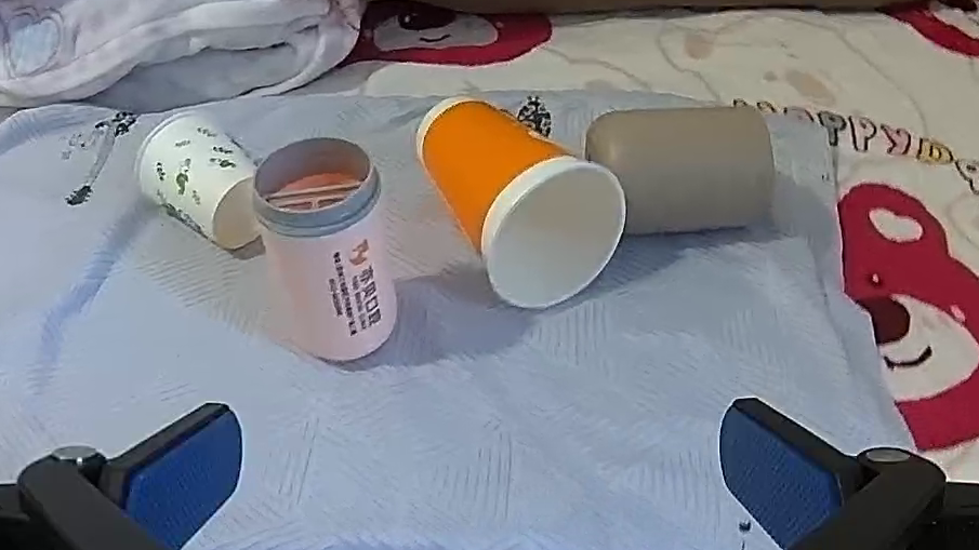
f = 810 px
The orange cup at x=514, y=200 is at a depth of 41.7cm.
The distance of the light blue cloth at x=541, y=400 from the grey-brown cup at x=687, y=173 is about 15.7cm.
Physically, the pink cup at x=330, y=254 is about 12.1cm in length.
